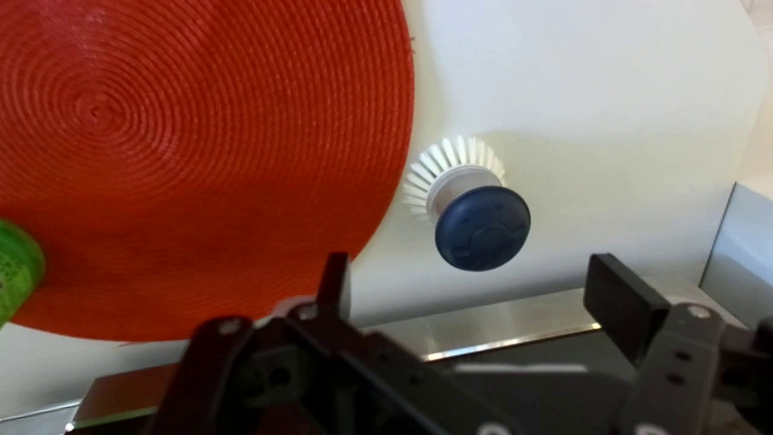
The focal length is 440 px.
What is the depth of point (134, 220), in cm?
29.6
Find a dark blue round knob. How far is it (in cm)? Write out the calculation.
Position in the image: (484, 222)
Edges: (436, 228), (529, 228)
Span in pixels = 529 - 436 = 93 px
Real span ≈ 5.4 cm
Distance = focal length × real span / span in pixels = 440 × 5.4 / 93 = 25.5 cm
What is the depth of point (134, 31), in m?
0.242
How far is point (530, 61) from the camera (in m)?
0.284
